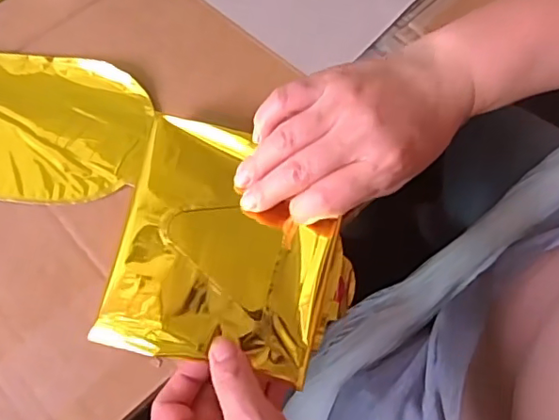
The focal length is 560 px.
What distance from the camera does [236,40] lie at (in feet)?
1.337

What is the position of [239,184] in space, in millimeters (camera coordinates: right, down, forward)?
(-24, -16, 338)

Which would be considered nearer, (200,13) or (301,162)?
(301,162)

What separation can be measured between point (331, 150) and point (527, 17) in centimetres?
13.8

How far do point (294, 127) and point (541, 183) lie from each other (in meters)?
0.366

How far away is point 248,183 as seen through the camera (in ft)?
1.101

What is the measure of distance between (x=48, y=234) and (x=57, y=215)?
13mm

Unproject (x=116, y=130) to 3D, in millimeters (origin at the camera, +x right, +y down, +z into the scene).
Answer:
(-110, -54, 380)

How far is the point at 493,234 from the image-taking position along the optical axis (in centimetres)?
56.8

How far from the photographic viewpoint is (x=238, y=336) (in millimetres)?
320

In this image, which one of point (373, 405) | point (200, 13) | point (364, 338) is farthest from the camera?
point (364, 338)

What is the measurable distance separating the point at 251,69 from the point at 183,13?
7.2 centimetres

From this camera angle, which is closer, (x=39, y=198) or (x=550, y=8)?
(x=550, y=8)

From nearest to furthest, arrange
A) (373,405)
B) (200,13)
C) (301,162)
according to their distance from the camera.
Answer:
(301,162)
(200,13)
(373,405)

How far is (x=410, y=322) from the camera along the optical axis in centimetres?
54.0

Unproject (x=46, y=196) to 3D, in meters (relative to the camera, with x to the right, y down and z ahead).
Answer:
(-0.150, -0.009, 0.362)

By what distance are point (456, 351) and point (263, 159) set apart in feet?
0.773

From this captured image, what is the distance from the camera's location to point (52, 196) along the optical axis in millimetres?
362

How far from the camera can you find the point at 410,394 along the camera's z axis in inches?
18.26

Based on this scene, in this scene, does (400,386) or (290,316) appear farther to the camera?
(400,386)

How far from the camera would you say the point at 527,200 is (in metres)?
0.567

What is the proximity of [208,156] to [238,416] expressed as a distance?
15.5 cm

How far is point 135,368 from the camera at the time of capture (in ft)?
1.067
